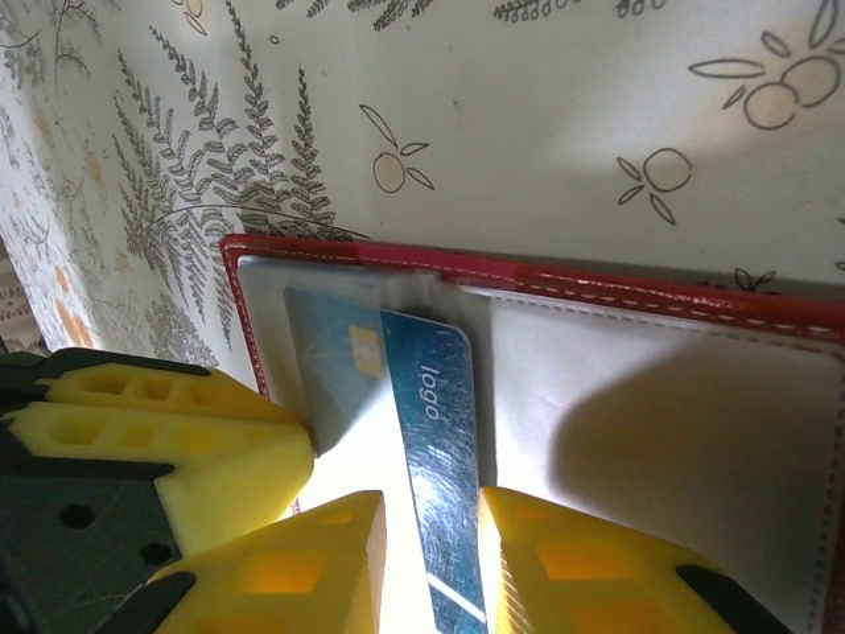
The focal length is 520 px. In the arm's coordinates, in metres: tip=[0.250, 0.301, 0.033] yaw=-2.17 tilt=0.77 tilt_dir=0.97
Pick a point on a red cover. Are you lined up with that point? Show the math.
Red cover: pixel (799, 317)
Going straight down, the gripper lands at: (478, 475)
Offset right in the image ~ 0.042 m
Offset up in the image ~ 0.045 m
Image right, in the arm's axes = (cos(yaw), sin(yaw)) = (cos(-2.17), sin(-2.17)) = (-0.564, -0.826)
Image up, in the arm's axes = (-sin(yaw), cos(yaw)) = (0.826, -0.564)
Move = offset right * image right + offset up * image up = 0.042 * (-0.564, -0.826) + 0.045 * (0.826, -0.564) = (0.013, -0.060) m
Goal = tip + move = (0.250, 0.301) + (0.013, -0.060) = (0.263, 0.241) m
Distance to move = sqrt(0.013**2 + (-0.060)**2) = 0.061 m
Lined up (within 0.02 m)? 0.061 >= 0.02, so no
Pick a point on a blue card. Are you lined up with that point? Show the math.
Blue card: pixel (350, 344)
Going straight down, the gripper lands at: (478, 475)
Offset right in the image ~ -0.032 m
Offset up in the image ~ 0.019 m
Image right, in the arm's axes = (cos(yaw), sin(yaw)) = (cos(-2.17), sin(-2.17)) = (-0.564, -0.826)
Image up, in the arm's axes = (-sin(yaw), cos(yaw)) = (0.826, -0.564)
Move = offset right * image right + offset up * image up = -0.032 * (-0.564, -0.826) + 0.019 * (0.826, -0.564) = (0.034, 0.016) m
Goal = tip + move = (0.250, 0.301) + (0.034, 0.016) = (0.284, 0.317) m
Distance to move = sqrt(0.034**2 + 0.016**2) = 0.038 m
Lined up (within 0.02 m)? 0.038 >= 0.02, so no
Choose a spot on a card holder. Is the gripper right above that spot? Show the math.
Card holder: pixel (667, 410)
Going straight down, the gripper lands at: (478, 475)
Offset right in the image ~ 0.030 m
Offset up in the image ~ 0.027 m
Image right, in the arm's axes = (cos(yaw), sin(yaw)) = (cos(-2.17), sin(-2.17)) = (-0.564, -0.826)
Image up, in the arm's axes = (-sin(yaw), cos(yaw)) = (0.826, -0.564)
Move = offset right * image right + offset up * image up = 0.030 * (-0.564, -0.826) + 0.027 * (0.826, -0.564) = (0.005, -0.040) m
Goal = tip + move = (0.250, 0.301) + (0.005, -0.040) = (0.255, 0.261) m
Distance to move = sqrt(0.005**2 + (-0.040)**2) = 0.040 m
Lined up (within 0.02 m)? 0.040 >= 0.02, so no
